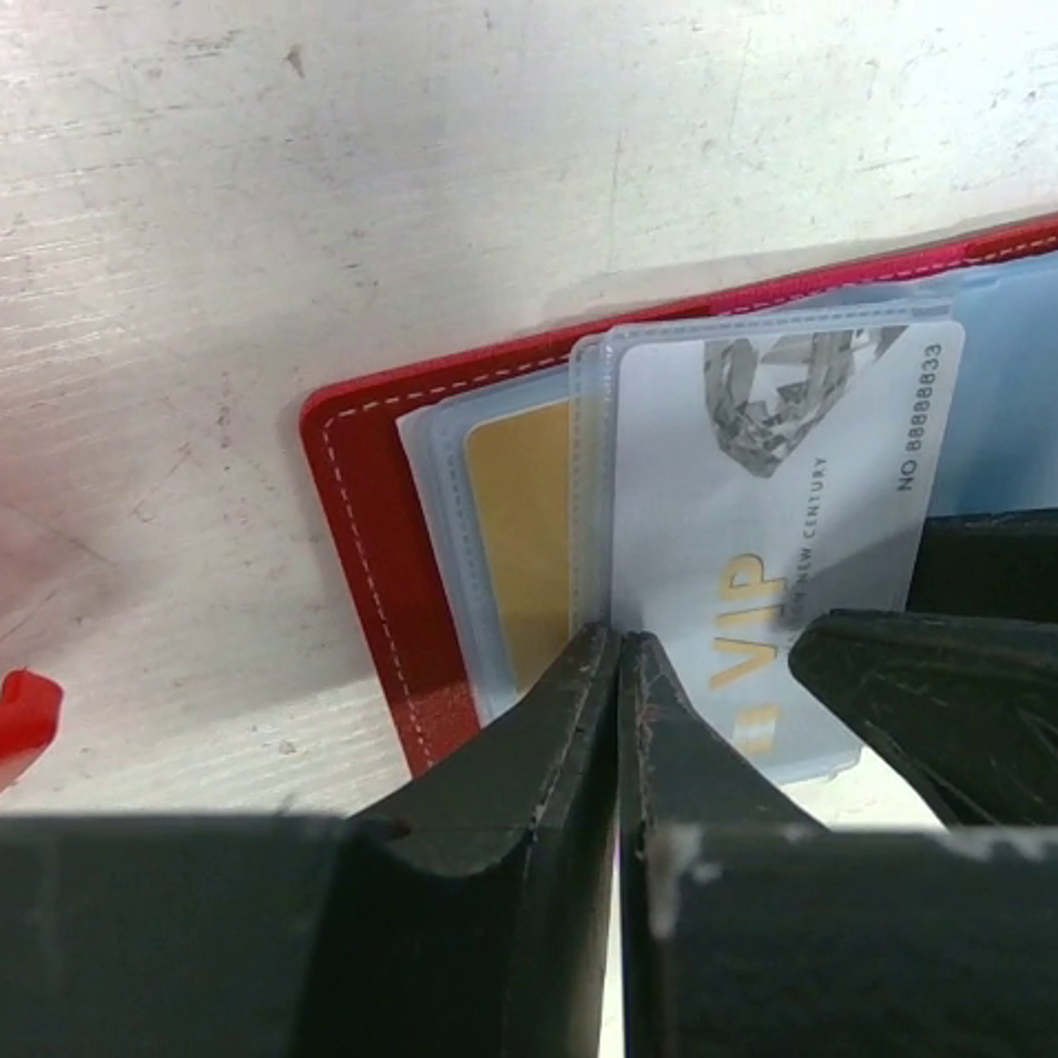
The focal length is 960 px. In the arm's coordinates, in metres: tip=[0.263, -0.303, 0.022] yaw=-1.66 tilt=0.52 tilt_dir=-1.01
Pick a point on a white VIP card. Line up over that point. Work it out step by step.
White VIP card: pixel (778, 439)
Spot straight below the gripper: (589, 600)
Offset right in the image ≈ 0.025 m
Offset up in the image ≈ 0.030 m
Image right, in the arm's axes = (cos(yaw), sin(yaw)) = (cos(-1.66), sin(-1.66)) = (-0.089, -0.996)
Image up, in the arm's axes = (-sin(yaw), cos(yaw)) = (0.996, -0.089)
Move = offset right * image right + offset up * image up = 0.025 * (-0.089, -0.996) + 0.030 * (0.996, -0.089) = (0.028, -0.028) m
Goal = tip + move = (0.263, -0.303) + (0.028, -0.028) = (0.291, -0.331) m
Length of the move = sqrt(0.028^2 + (-0.028)^2) = 0.040 m
Lined up before moving (within 0.02 m)? 0.040 >= 0.02, so no
